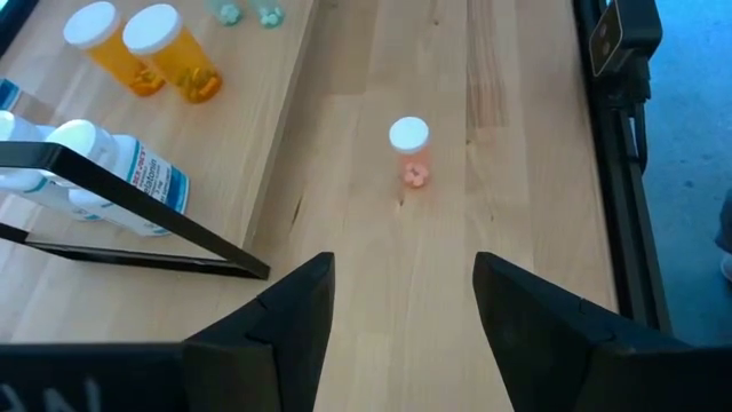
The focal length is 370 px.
Which way is the small pink bottle located at x=408, y=149 from the gripper, left or right? Answer in a sentence. -> To grasp the small pink bottle located at x=408, y=149, the jaws have to slide right.
What is the projected distance from the fingertips to the small pink bottle located at x=408, y=149 along the approach direction, in cm? Answer in a sentence. -> Projected onto the approach axis, the distance from the fingertips to the small pink bottle located at x=408, y=149 comes to 14.7 centimetres.
